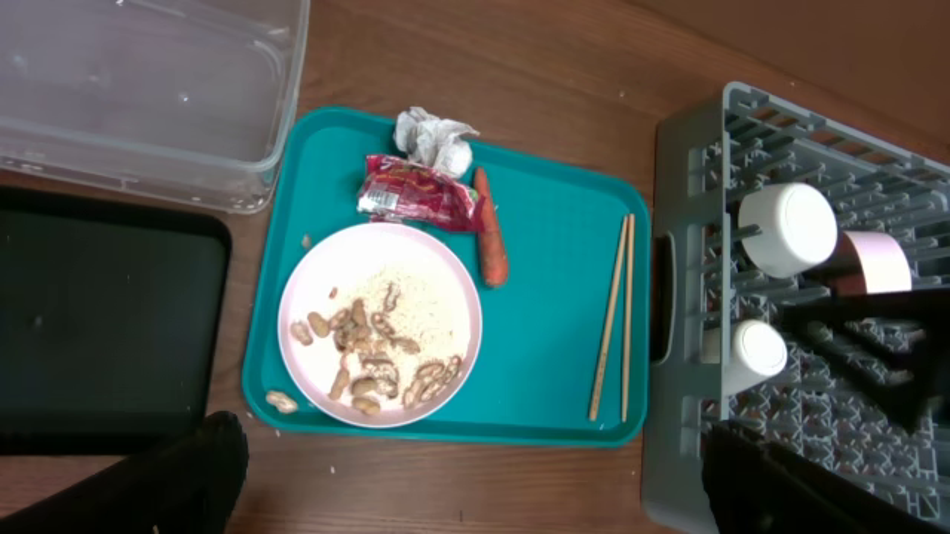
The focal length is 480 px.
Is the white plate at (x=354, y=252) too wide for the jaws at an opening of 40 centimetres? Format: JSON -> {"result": false}
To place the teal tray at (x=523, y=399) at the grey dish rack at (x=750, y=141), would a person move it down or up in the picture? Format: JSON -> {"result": "up"}
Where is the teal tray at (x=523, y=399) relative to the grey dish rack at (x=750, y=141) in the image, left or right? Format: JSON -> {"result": "left"}
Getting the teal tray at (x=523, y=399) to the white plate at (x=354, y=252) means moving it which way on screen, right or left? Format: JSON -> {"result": "left"}
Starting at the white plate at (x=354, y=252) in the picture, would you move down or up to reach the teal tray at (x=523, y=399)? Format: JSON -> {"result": "down"}
